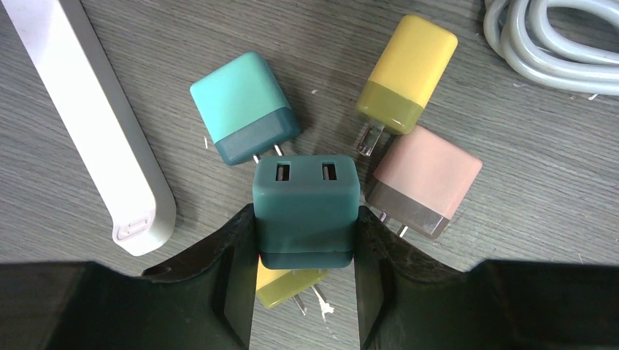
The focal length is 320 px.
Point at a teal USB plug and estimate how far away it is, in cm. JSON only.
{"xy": [306, 185], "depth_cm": 11.7}
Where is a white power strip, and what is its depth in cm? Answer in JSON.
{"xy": [52, 25], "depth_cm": 16.5}
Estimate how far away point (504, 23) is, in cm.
14.6
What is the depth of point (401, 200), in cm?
14.9
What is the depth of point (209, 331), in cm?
7.5
